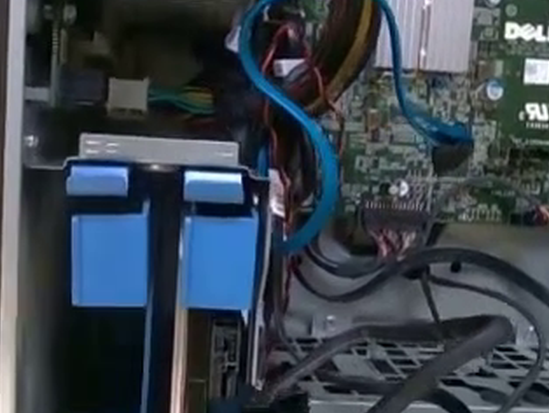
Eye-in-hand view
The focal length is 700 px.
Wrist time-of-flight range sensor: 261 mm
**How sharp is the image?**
It is somewhat soft and blurry, with fine details and small print hard to make out.

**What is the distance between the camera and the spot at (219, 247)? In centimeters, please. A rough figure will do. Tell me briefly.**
The depth of the spot at (219, 247) is 19cm.

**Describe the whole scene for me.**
The photo shows the inside of a computer, with a green circuit board at the upper right and a metal bay on the left holding parts with blue plastic tabs. Bright blue cables curve down from the top, and bundles of black and coloured wires run across the middle and lower right. A metal panel with many openings sits at the bottom right.

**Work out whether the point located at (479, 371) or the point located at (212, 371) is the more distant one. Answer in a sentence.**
Comparing how far the point located at (479, 371) and the point located at (212, 371) are from the camera, the farther is the point located at (479, 371).

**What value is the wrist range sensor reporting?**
261 mm

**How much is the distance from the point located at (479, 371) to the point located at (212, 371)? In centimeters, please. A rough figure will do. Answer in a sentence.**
Measured point to point, the point located at (479, 371) and the point located at (212, 371) are 16cm apart.

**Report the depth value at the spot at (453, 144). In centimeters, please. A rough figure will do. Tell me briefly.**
From the lens, the spot at (453, 144) is about 34cm away.

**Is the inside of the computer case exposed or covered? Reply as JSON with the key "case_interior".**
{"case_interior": "exposed"}

